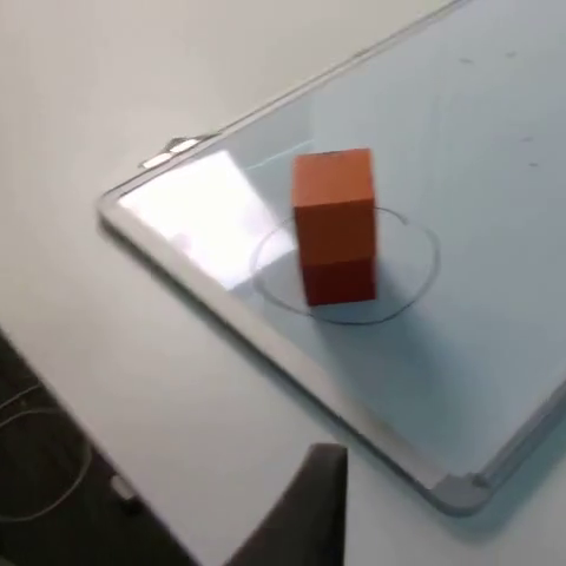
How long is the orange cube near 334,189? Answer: 10.1 cm.
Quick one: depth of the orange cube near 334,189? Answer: 42.8 cm.
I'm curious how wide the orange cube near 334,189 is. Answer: 4.8 cm.
